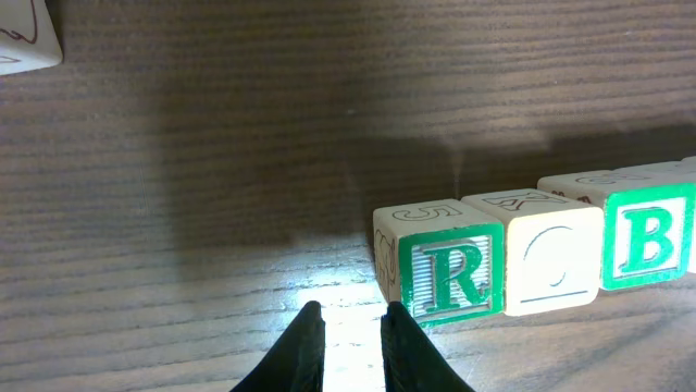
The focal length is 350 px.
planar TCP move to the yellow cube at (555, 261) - Right 2.3 in, then up 0.5 in
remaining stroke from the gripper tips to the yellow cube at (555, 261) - 0.4 in
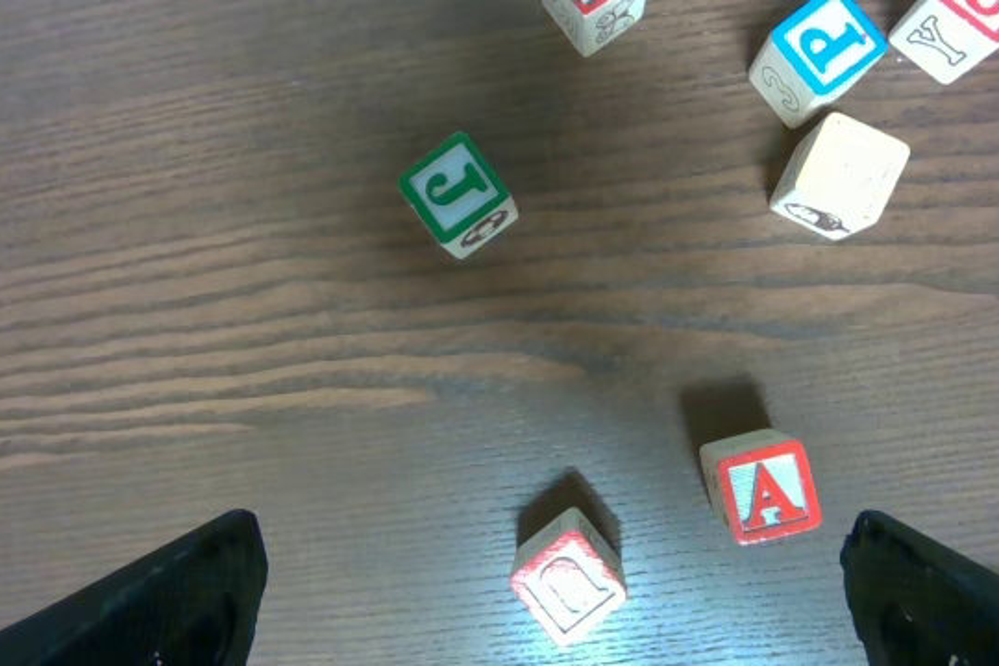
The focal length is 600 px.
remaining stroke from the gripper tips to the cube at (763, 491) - 3.3 in
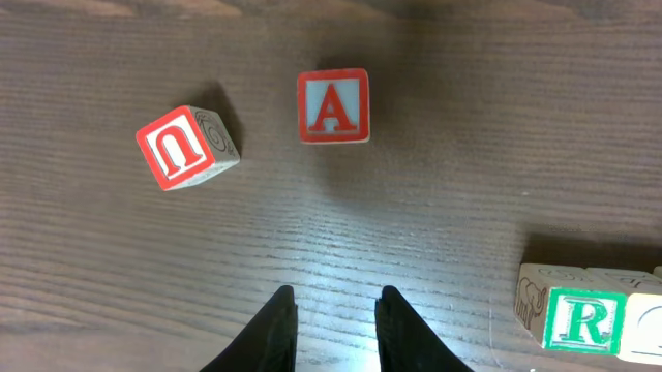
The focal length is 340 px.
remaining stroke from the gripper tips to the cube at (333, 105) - 2.8 in
